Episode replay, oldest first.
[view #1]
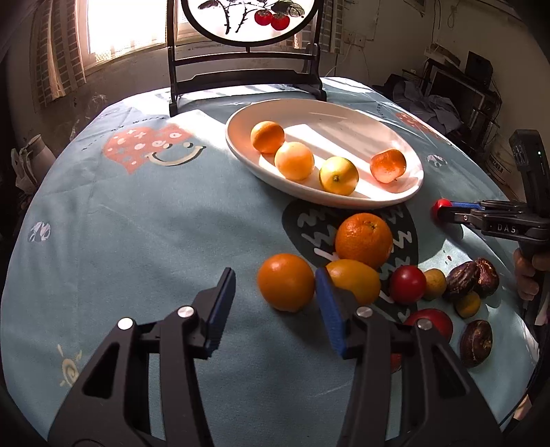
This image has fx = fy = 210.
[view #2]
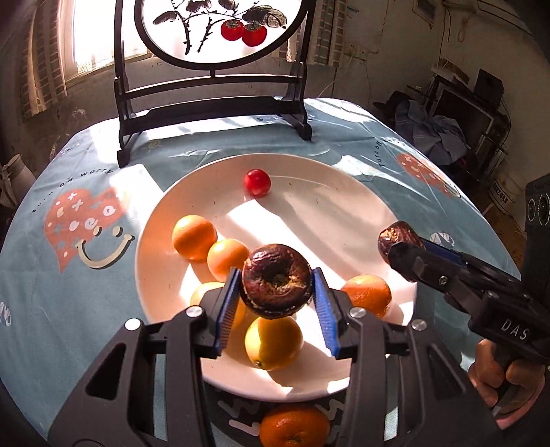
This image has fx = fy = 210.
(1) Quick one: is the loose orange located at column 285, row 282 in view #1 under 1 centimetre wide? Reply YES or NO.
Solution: NO.
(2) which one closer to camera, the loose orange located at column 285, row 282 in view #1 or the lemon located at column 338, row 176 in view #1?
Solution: The loose orange.
